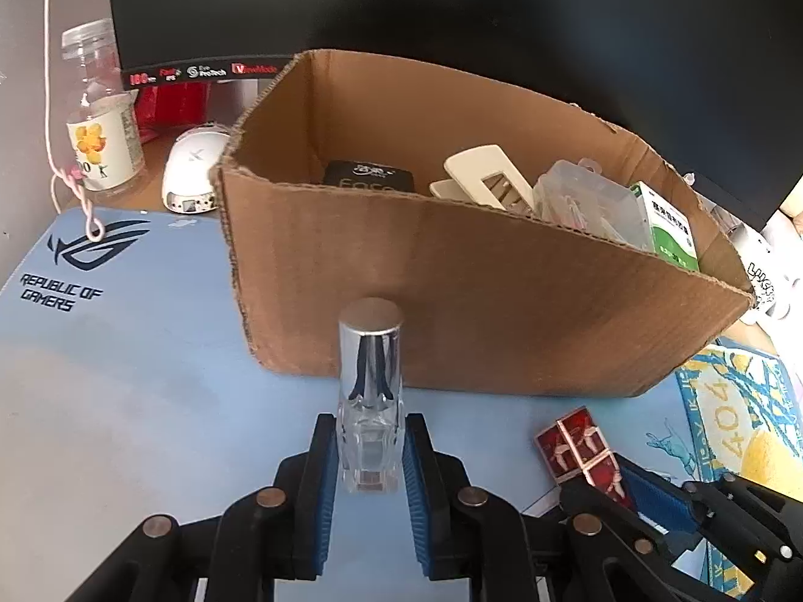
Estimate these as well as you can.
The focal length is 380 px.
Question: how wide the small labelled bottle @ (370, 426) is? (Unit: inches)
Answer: 0.7in wide.

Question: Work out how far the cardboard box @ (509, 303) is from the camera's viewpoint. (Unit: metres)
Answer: Somewhere near 0.116m.

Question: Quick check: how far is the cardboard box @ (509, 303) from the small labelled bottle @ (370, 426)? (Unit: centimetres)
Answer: Close to 6.0cm.

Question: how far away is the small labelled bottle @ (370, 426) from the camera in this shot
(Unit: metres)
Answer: The camera is 0.116m from the small labelled bottle @ (370, 426).

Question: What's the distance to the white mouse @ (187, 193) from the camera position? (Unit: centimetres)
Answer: 22.7cm from the camera.

